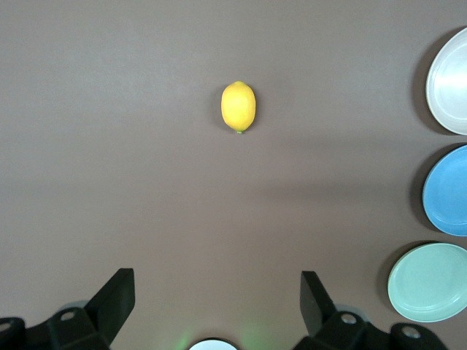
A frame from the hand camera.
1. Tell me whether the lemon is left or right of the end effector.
Right
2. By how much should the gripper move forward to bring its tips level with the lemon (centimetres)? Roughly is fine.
Approx. 34 centimeters
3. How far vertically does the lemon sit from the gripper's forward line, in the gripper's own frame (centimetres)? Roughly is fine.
Up 16 centimeters
